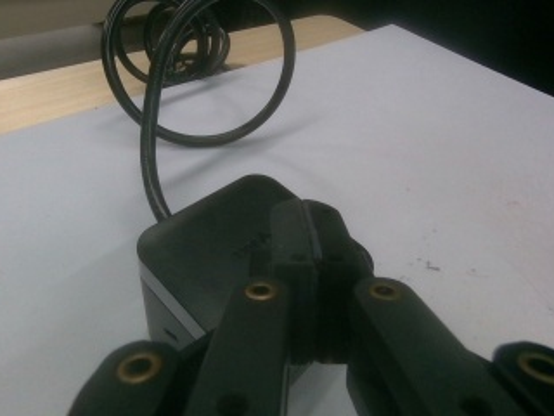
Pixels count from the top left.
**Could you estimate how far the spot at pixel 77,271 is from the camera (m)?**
The camera is 0.165 m from the spot at pixel 77,271.

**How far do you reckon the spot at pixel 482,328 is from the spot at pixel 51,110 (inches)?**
My estimate is 12.2 in.

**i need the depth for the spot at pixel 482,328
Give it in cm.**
18.4 cm or so.

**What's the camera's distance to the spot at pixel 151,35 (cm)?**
Somewhere near 30.4 cm.

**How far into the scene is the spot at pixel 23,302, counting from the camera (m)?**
The depth is 0.150 m.

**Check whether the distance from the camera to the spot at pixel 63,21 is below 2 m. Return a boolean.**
True

